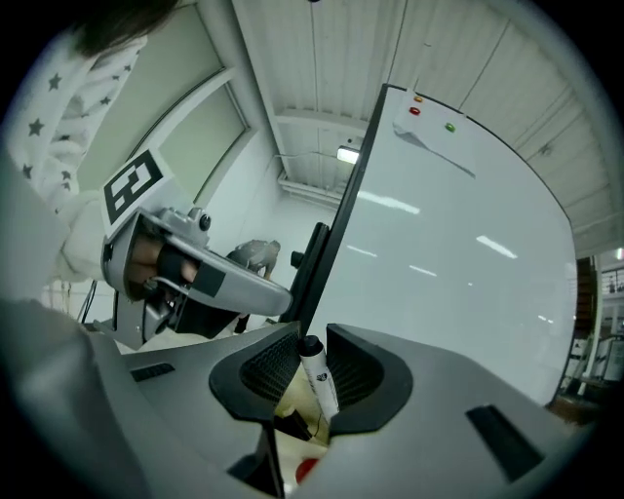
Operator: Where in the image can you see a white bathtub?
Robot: not in this picture
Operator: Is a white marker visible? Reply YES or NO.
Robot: YES
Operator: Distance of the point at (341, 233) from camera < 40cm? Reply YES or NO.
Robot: YES
